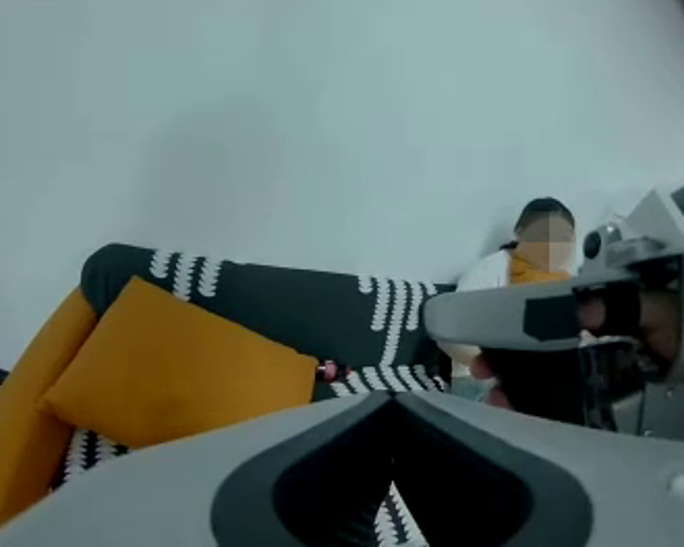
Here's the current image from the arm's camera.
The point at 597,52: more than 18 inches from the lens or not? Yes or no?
yes
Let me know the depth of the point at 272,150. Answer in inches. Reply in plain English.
31.2 inches, roughly.
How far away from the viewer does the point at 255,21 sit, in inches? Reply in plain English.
Maybe 25.2 inches.
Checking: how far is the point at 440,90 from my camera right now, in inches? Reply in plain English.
I'd say 33.1 inches.
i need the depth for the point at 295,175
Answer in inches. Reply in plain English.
The point at 295,175 sits about 33.0 inches away.
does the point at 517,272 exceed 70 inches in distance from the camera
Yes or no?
no
